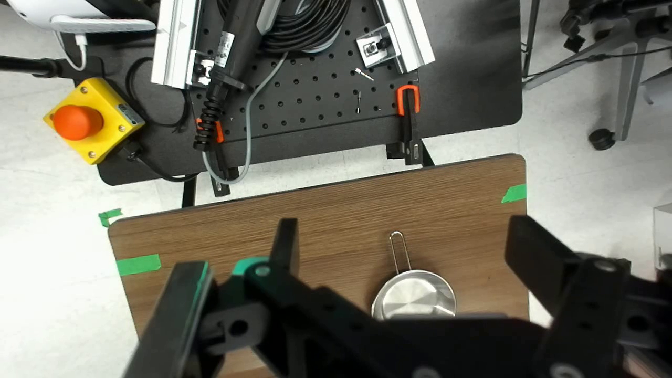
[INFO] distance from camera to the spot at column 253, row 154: 52.6 centimetres
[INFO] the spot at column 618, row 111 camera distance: 129.5 centimetres
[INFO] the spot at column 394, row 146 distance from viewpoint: 57.6 centimetres
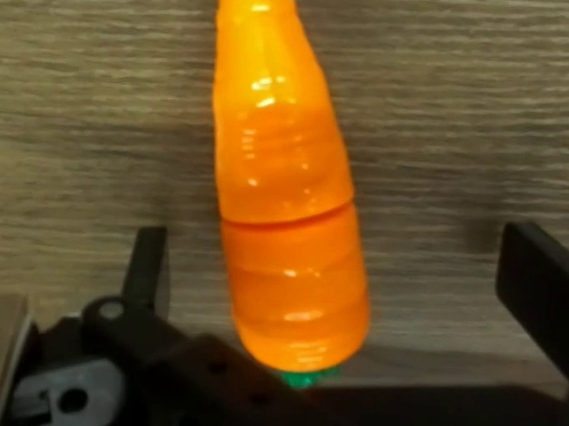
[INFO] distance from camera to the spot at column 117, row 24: 15.4 centimetres
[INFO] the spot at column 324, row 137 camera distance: 13.9 centimetres
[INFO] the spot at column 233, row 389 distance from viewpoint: 8.7 centimetres
